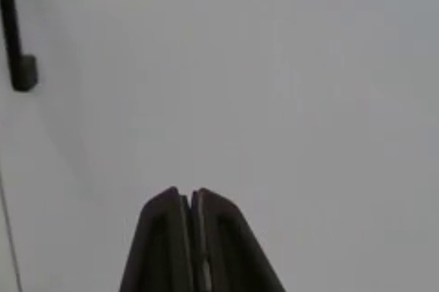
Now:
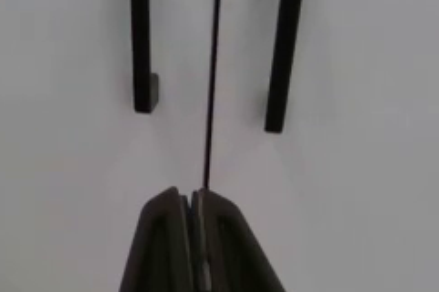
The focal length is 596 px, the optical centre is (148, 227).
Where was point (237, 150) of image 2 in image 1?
[7, 110]
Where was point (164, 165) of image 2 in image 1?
out of view
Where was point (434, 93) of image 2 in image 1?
[150, 55]
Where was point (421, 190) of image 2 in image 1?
[164, 145]
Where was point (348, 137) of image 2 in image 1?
[93, 97]
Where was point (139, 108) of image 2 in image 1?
out of view
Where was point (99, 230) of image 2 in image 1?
out of view
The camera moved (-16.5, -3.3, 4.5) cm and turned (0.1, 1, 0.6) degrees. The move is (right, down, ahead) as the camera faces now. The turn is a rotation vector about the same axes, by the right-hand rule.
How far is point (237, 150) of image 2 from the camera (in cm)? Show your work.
Same point in image 1: (7, 110)
Lens distortion: small
With the camera's turn undone = (7, 110) rotated by (-0.1, -1, -0.6) degrees = (-5, 112)
Shift in x = -5 − 237 = -242 px
Pixels from centre = -5 − 148 = -153 px
Depth = (focal length × move right − pixels from centre × move ahead) ÷ shift = (596 × (-16.5) − (-153) × 4.5) ÷ (-242) = (-9834 − (-688.5)) ÷ (-242) = -9145.5 ÷ (-242) = 37.8 cm
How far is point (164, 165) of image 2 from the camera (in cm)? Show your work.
Same point in image 1: out of view, so can't triangulate
Depth by eye ≈ 40.2 cm
